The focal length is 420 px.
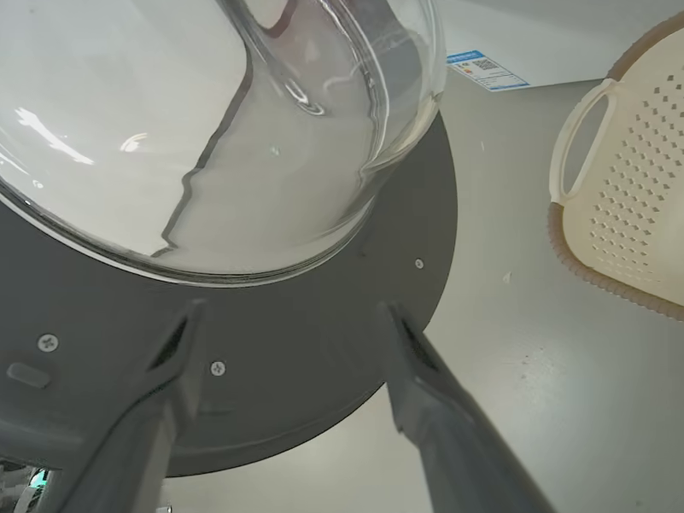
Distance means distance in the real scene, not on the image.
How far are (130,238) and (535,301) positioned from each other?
527mm

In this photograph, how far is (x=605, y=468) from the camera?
460mm

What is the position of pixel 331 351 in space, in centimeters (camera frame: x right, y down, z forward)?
(-0.6, 5.6, 24.5)

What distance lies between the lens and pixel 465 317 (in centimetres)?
66.1

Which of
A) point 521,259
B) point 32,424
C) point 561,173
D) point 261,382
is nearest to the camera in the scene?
point 32,424

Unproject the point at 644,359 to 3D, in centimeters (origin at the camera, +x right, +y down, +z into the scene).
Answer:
(31.3, 10.9, 46.6)

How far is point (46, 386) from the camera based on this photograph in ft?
0.506

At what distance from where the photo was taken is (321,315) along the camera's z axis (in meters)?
0.249

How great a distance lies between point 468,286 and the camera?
0.672m

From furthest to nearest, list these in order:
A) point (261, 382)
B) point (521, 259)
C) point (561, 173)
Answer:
point (521, 259) > point (561, 173) > point (261, 382)

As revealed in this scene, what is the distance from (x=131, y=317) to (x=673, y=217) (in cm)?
53.5

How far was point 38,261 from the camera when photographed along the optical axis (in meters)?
0.171

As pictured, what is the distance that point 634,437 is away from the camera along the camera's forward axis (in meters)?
0.451

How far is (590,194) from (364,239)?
0.892 feet

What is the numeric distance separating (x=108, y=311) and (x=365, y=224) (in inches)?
6.76

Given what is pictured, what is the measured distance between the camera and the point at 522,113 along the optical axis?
68.2cm

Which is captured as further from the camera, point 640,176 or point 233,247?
point 640,176

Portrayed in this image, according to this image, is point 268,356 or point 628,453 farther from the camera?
point 628,453

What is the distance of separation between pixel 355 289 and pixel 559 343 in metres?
0.380

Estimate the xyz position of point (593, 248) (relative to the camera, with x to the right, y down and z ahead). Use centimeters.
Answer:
(23.9, -0.6, 43.4)

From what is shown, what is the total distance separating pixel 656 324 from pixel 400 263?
33.4cm

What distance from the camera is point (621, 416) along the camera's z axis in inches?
18.35
